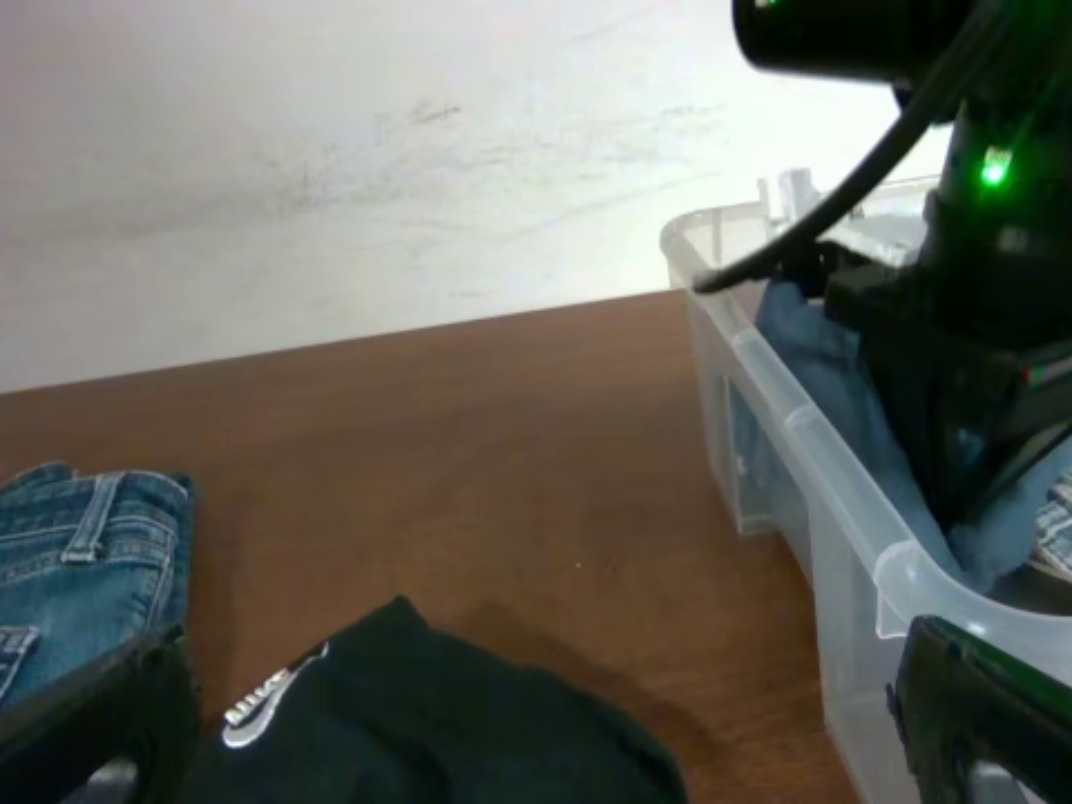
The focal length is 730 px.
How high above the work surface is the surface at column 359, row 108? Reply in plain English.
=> It's 0.182 m up.
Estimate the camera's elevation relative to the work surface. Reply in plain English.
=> The camera is at 0.246 m.
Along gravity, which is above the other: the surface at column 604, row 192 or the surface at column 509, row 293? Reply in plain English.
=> It's the surface at column 604, row 192.
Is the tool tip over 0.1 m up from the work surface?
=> Yes.
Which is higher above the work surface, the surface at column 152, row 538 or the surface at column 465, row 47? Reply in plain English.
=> It's the surface at column 465, row 47.
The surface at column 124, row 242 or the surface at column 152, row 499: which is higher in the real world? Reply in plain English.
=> The surface at column 124, row 242 is higher.
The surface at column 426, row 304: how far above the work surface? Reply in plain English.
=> Its height is 0.019 m.
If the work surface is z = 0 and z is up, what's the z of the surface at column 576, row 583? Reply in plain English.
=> Its height is 0.000 m.
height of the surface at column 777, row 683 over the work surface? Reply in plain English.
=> It's 0.000 m up.
